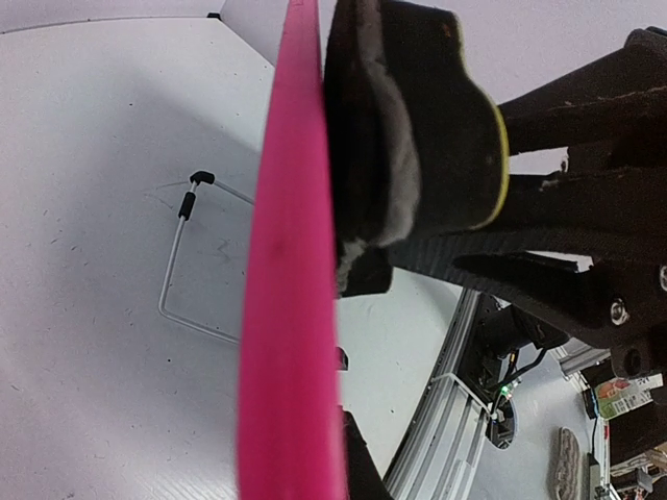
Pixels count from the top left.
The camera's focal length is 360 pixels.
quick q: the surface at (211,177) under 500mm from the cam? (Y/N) Y
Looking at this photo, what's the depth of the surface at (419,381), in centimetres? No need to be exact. 37cm
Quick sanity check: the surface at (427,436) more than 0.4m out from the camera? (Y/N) N
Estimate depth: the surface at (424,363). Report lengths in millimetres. 390mm
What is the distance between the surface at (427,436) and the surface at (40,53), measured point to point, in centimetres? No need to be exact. 65cm
